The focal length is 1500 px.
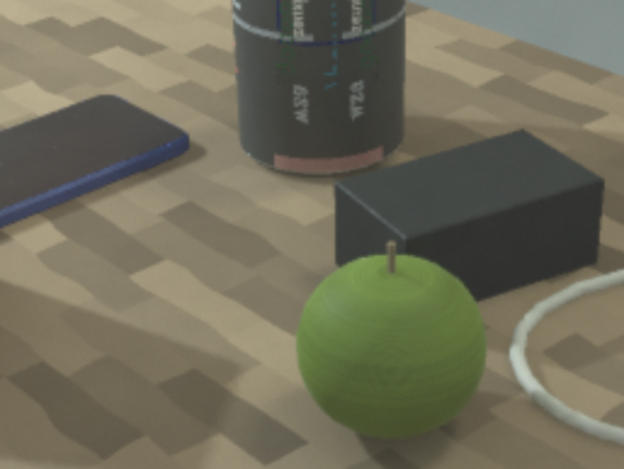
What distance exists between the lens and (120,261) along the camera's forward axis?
596 mm

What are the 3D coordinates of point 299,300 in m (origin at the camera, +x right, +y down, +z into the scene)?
(-0.005, 0.025, 0.568)

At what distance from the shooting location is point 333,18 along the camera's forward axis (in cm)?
61.3

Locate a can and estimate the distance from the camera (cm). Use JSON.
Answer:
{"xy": [319, 25], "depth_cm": 61.4}

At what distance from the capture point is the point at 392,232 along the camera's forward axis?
0.539 meters

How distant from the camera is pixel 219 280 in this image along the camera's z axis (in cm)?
58.1

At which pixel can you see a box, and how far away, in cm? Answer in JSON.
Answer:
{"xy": [477, 212], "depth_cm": 54.6}

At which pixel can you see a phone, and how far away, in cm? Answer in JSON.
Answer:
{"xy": [61, 159], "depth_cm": 65.8}

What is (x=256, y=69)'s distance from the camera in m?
0.636

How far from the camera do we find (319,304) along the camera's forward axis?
1.561ft

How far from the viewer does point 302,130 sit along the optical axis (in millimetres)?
639

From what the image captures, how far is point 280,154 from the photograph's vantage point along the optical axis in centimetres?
64.8
